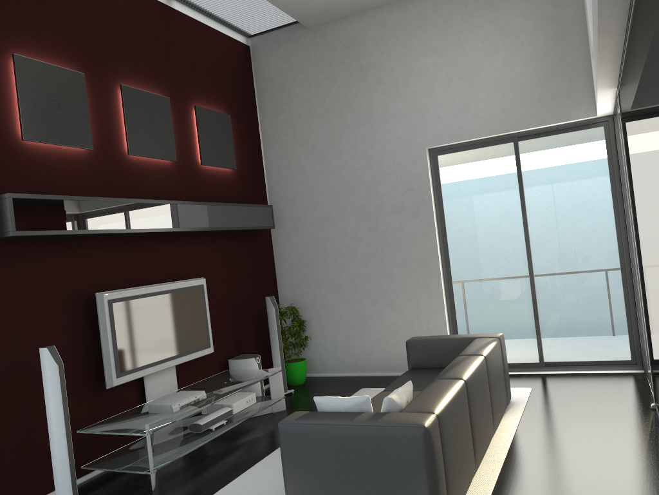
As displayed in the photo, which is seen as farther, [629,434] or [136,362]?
[136,362]

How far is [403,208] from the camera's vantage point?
6.93 metres

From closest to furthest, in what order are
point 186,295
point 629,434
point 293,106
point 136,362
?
point 629,434, point 136,362, point 186,295, point 293,106

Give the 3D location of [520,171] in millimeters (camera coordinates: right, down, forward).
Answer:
(2149, -852, 6429)

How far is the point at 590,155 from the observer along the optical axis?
6.14 m

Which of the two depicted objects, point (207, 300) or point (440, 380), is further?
point (207, 300)

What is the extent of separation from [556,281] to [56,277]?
16.5 ft

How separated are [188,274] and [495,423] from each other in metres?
3.41

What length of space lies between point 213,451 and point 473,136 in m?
4.34

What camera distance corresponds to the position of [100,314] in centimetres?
479

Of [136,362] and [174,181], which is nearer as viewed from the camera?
[136,362]

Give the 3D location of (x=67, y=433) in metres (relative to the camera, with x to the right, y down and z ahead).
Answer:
(-1.88, 1.34, 4.11)

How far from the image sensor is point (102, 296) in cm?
479

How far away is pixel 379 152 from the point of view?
703 centimetres

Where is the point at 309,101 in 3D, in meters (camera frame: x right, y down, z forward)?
(-0.26, -1.89, 7.40)

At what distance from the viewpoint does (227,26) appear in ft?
23.9

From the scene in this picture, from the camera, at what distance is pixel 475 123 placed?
6.52 metres

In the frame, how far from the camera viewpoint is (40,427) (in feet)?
14.3

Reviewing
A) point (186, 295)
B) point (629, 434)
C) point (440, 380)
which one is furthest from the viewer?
point (186, 295)

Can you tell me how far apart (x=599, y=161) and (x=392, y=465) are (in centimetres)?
451

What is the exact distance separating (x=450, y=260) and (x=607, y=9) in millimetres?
4079

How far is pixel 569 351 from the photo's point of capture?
20.7ft

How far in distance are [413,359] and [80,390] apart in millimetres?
3005
